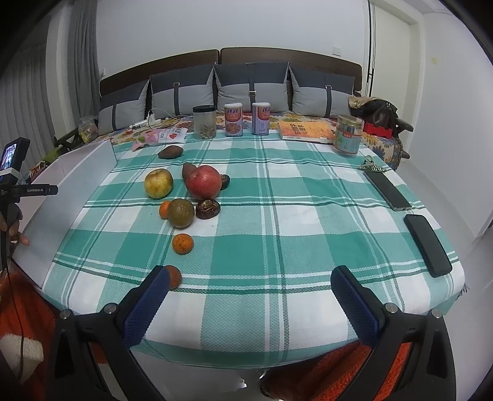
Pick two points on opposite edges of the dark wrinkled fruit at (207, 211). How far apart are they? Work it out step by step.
Physical size ≈ 3.3 cm
Edges: (207, 200), (207, 219)
Size in the image = 219 - 200 = 19 px
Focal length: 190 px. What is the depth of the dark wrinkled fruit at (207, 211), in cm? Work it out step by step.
Distance = focal length · physical size / size in the image = 190 · 3.3 / 19 = 33.0 cm
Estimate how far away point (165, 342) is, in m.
0.17
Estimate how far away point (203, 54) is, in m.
1.15
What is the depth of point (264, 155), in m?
0.52
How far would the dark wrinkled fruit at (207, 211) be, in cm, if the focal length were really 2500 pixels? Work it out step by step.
Distance = focal length · physical size / size in the image = 2500 · 3.3 / 19 = 434.2 cm
